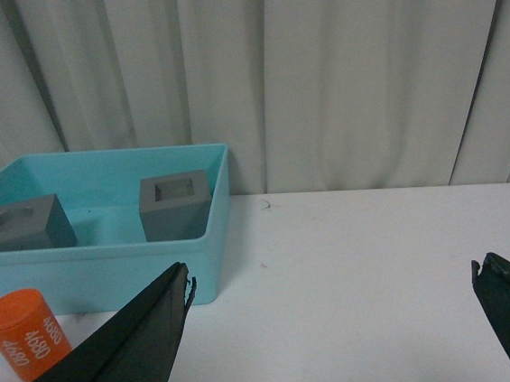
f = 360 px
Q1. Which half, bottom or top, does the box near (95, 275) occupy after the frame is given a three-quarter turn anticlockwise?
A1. top

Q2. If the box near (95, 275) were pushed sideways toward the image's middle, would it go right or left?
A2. right

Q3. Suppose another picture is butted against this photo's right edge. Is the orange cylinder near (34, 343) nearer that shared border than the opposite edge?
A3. no

